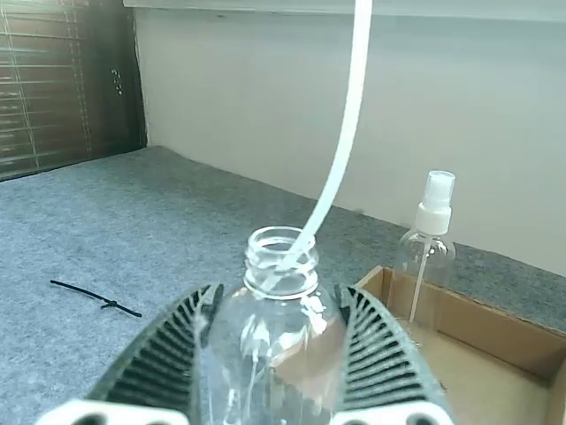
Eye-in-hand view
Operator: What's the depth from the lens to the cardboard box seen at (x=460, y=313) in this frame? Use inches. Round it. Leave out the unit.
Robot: 12
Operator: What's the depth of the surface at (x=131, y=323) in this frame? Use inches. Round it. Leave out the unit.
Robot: 13
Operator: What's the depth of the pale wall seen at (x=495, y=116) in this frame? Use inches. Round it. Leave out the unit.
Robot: 16
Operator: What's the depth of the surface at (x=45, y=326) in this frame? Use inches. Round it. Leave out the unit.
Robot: 13
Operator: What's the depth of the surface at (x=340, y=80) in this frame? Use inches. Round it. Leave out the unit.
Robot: 19
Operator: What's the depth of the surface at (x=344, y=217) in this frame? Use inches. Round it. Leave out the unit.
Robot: 20
